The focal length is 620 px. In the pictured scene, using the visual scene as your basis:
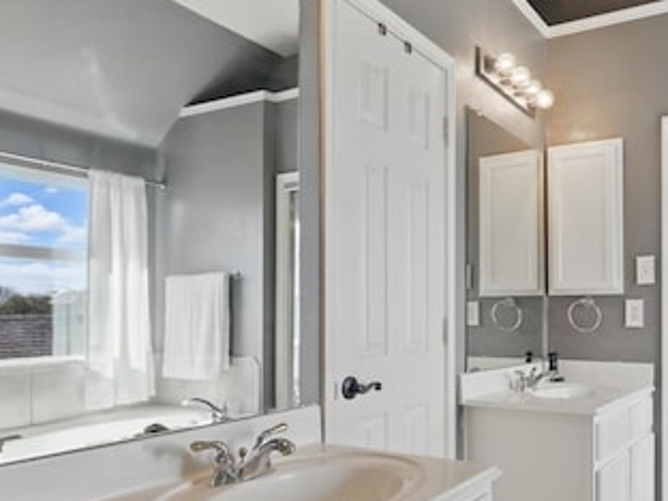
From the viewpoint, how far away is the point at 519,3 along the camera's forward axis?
293 centimetres

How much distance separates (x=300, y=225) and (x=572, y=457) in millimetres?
1279

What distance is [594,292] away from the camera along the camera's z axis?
2.89 meters

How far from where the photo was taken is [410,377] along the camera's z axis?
2074 millimetres

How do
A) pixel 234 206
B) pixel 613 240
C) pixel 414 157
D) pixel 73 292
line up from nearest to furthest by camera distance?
pixel 73 292
pixel 234 206
pixel 414 157
pixel 613 240

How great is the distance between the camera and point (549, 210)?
3.11m

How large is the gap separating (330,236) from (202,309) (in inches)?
17.9

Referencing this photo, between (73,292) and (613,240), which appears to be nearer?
(73,292)

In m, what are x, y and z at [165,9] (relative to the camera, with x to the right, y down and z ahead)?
(-0.34, -0.51, 1.52)

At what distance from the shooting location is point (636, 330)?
9.12 feet

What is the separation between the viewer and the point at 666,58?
9.35 ft

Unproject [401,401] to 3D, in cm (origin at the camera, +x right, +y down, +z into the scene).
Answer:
(23, 51, 203)

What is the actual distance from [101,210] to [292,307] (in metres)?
0.52

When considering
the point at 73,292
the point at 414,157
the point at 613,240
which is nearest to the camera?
the point at 73,292

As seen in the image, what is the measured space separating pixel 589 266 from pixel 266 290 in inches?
76.3

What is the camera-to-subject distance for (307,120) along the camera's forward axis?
177 centimetres

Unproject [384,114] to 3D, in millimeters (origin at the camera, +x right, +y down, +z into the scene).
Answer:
(180, -433, 2060)

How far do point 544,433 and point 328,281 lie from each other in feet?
3.45

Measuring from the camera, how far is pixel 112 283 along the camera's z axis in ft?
4.46

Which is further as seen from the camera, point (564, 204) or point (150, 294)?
point (564, 204)

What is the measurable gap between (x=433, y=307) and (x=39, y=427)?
4.41ft

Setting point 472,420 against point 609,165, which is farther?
point 609,165

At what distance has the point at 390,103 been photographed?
209 cm
